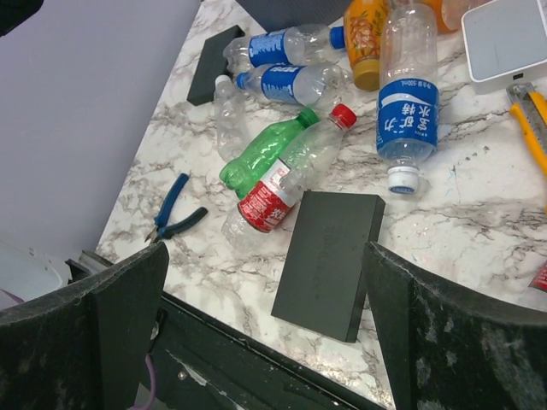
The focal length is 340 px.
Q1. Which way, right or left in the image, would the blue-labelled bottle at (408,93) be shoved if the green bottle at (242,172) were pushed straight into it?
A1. Right.

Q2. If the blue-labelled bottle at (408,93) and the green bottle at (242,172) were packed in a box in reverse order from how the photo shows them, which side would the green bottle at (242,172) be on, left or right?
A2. Right.

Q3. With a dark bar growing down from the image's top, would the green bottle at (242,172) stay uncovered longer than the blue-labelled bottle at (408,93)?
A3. Yes.

